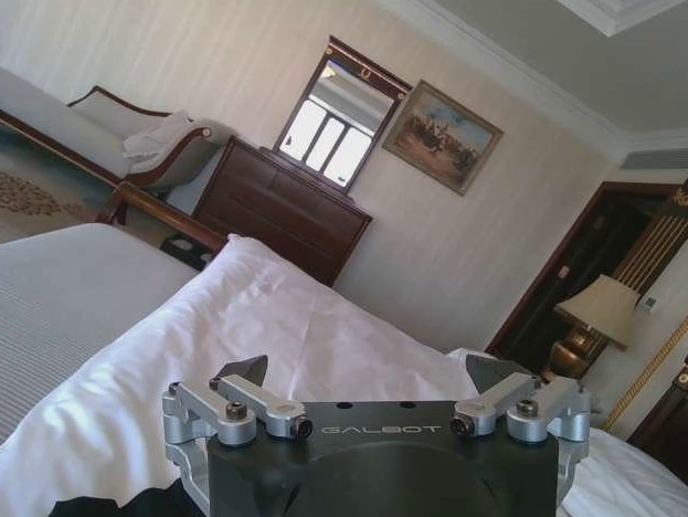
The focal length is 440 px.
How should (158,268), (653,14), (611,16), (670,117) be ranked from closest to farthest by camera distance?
(158,268)
(653,14)
(611,16)
(670,117)

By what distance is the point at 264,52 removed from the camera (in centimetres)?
335.2

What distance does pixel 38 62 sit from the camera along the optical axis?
10.899 feet

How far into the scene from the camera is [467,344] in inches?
151.46

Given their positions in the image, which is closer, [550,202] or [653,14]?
[653,14]

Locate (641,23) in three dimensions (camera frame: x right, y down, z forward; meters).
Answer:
(1.543, -1.219, 2.258)

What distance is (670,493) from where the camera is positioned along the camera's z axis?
1.51m

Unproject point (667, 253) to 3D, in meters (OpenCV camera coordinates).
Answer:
(1.916, -0.029, 2.551)

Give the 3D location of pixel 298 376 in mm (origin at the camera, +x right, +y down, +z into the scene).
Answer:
(-95, 250, 921)

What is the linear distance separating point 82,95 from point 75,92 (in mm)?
54

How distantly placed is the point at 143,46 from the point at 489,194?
2.96 m

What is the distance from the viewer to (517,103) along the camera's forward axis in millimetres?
3456

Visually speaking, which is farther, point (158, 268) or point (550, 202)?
point (550, 202)

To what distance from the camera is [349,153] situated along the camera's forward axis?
348.8cm

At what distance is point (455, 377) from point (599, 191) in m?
2.73

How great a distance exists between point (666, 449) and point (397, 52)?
3033 mm

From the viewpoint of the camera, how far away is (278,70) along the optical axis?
11.083ft

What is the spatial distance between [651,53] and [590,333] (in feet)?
5.30

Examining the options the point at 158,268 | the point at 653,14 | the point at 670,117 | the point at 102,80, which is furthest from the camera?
the point at 102,80

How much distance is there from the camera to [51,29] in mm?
3280

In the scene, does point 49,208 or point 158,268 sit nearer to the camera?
point 158,268

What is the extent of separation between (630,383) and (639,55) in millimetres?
1871

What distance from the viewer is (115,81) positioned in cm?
336.4
